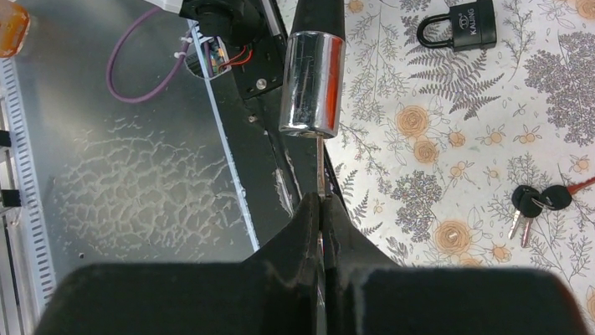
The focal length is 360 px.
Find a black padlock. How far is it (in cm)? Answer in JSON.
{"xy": [462, 24], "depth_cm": 42.1}
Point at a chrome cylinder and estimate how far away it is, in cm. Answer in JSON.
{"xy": [312, 76], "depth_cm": 14.1}
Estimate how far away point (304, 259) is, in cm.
8.0
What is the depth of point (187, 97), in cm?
53.0
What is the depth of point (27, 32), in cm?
62.1
